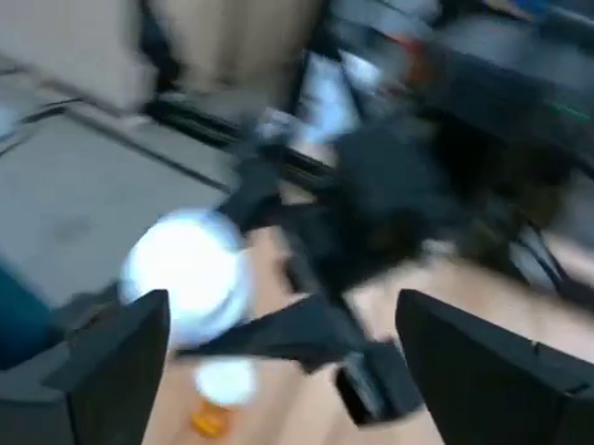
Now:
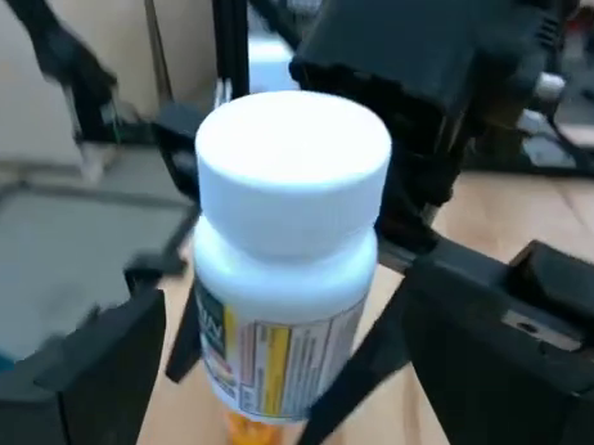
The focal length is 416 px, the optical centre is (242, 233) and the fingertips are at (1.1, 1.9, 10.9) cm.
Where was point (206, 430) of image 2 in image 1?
[172, 405]
